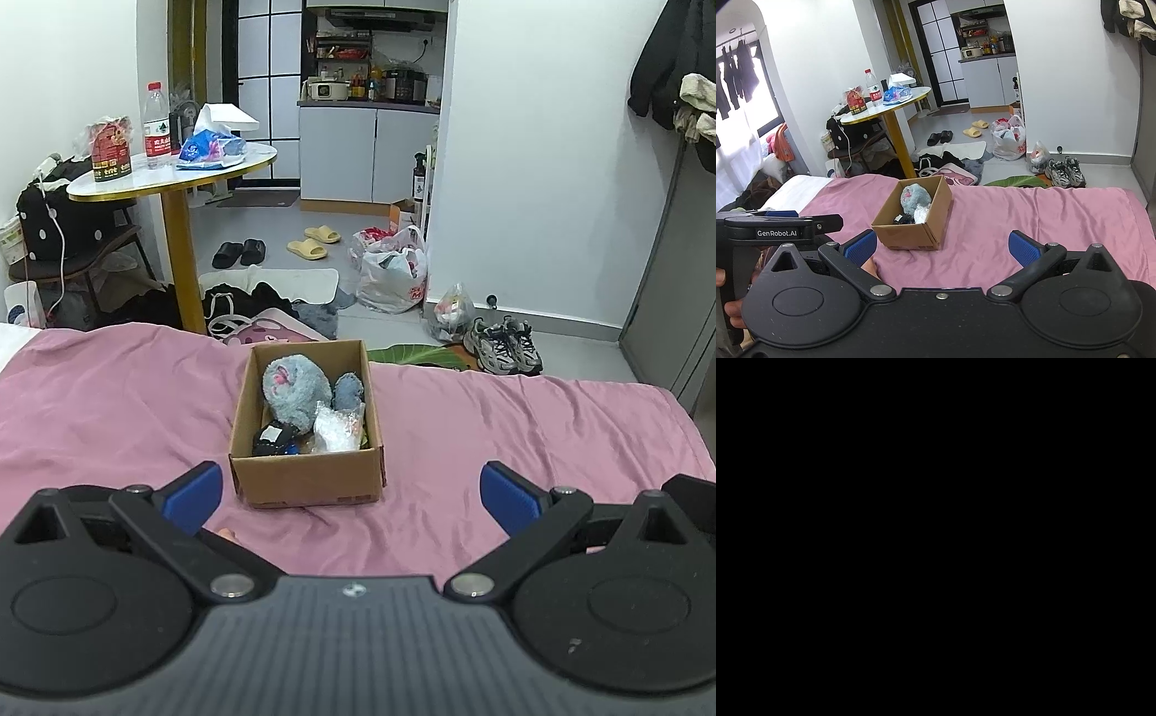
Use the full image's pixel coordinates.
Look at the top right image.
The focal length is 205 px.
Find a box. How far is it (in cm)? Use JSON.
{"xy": [909, 237], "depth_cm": 45.5}
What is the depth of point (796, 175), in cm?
199.9
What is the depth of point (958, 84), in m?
2.90
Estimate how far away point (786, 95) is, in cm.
115.8
